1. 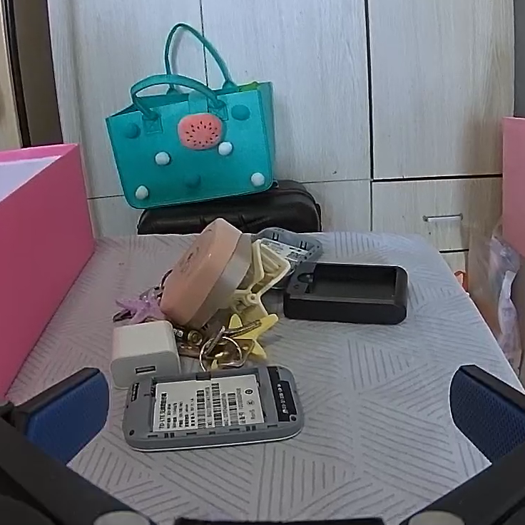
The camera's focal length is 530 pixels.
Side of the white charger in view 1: left.
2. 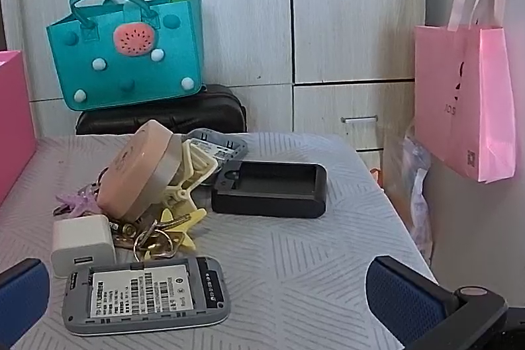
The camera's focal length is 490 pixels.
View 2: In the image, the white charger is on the left.
